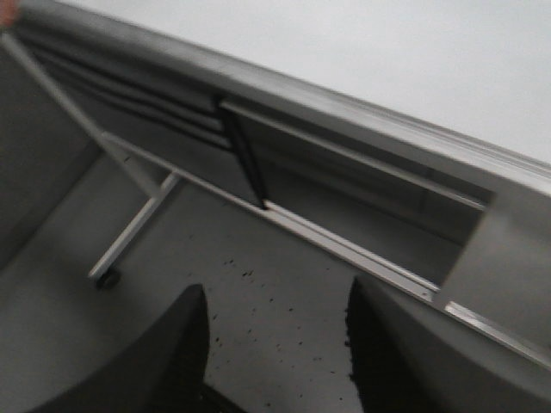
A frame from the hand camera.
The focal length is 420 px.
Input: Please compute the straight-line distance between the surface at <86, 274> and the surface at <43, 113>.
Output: Roughly 45.0 cm.
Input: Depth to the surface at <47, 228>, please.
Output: I'd say 128.8 cm.
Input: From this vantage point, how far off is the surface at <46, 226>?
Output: The camera is 129.4 cm from the surface at <46, 226>.
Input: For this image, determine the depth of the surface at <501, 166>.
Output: Estimated at 27.2 cm.
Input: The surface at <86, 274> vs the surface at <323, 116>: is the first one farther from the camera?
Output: Yes.
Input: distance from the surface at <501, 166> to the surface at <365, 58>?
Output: Just about 11.4 cm.
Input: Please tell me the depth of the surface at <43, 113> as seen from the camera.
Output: 109.7 cm.
